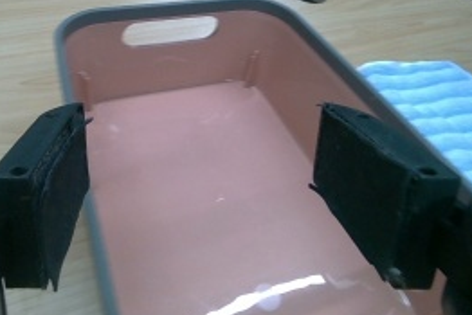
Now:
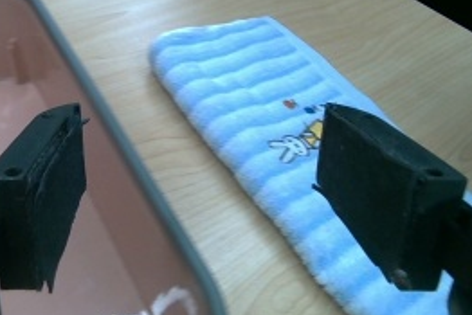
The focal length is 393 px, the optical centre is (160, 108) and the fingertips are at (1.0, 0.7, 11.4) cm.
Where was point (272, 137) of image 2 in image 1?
out of view
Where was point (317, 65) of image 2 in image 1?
out of view
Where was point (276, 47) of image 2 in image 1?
[463, 88]
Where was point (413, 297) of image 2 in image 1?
out of view
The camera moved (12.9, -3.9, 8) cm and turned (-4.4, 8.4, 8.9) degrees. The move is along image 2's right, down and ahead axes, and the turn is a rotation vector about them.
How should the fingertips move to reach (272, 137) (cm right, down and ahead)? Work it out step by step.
Match in image 1: out of view, so can't triangulate
Estimated depth ≈ 26.4 cm
Right of the camera = (x − centre x) × depth ÷ focal length = (272 − 160) × 26.4 ÷ 393 = 7.5 cm
Down from the camera = (y − centre y) × depth ÷ focal length = (137 − 108) × 26.4 ÷ 393 = 1.9 cm
Offset = (right, down, depth) − fingertips = (7.5, 1.9, 26.4) − (1.0, 0.7, 11.4) = (6.5, 1.2, 15.0) cm
Would closing now pinch that exact spot? no
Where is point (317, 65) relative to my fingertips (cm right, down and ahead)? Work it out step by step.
Match in image 1: out of view, so can't triangulate
Estimated depth ≈ 31.9 cm
Right of the camera = (x − centre x) × depth ÷ focal length = (317 − 160) × 31.9 ÷ 393 = 12.7 cm
Down from the camera = (y − centre y) × depth ÷ focal length = (65 − 108) × 31.9 ÷ 393 = -3.5 cm
Offset = (right, down, depth) − fingertips = (12.7, -3.5, 31.9) − (1.0, 0.7, 11.4) = (11.7, -4.2, 20.5) cm
Would closing now pinch that exact spot? no
